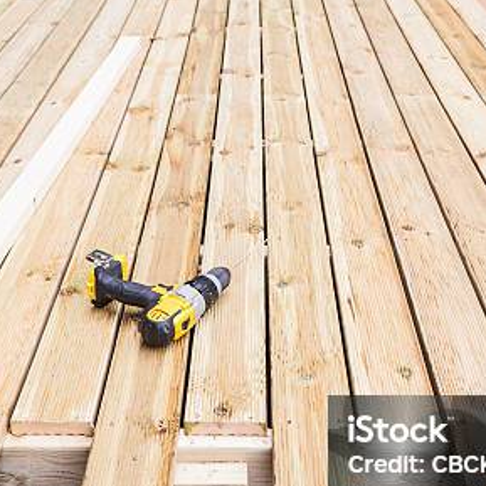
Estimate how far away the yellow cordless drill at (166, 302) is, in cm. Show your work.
Edges: (86, 260), (230, 280)
Actual size ≈ 32.5 cm
Apparent size = √((230 − 86)² + (280 − 260)²) = 145 px
Focal length ≈ 850 px
Depth = focal length × actual size / apparent size = 850 × 32.5 / 145 = 190.5 cm
